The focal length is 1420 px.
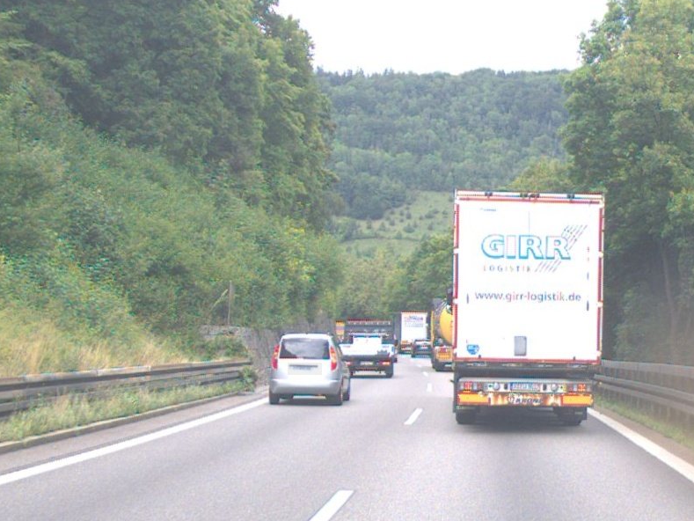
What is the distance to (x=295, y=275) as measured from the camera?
59485 millimetres

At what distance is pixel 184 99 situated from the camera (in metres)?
56.3

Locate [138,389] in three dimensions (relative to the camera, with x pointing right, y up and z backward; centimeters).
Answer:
(-397, -238, -2805)

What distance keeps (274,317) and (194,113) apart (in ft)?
31.1

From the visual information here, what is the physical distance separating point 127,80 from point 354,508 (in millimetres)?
43744

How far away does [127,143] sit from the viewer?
5205cm

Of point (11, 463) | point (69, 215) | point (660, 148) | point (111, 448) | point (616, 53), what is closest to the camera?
point (11, 463)

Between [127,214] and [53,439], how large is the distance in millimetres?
21299

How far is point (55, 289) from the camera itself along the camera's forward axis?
34.6 m

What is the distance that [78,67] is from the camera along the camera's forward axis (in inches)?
2091

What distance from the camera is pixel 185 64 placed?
55315 mm

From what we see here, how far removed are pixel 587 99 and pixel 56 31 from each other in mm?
20269

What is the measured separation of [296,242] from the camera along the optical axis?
195 feet

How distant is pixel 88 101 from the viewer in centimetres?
5409

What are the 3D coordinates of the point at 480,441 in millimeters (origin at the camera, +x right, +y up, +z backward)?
(2055, -2654, -21803)

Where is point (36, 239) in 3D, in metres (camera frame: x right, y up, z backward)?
(-7.50, 0.44, -36.18)

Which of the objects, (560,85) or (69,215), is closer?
(69,215)

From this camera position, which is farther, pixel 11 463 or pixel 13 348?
pixel 13 348

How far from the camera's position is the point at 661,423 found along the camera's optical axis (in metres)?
25.4

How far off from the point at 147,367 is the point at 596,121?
2929cm

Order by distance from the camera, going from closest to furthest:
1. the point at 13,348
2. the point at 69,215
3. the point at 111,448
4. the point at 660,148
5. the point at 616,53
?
the point at 111,448 → the point at 13,348 → the point at 69,215 → the point at 660,148 → the point at 616,53

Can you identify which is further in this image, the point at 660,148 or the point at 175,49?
the point at 175,49

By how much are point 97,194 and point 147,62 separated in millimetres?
13933
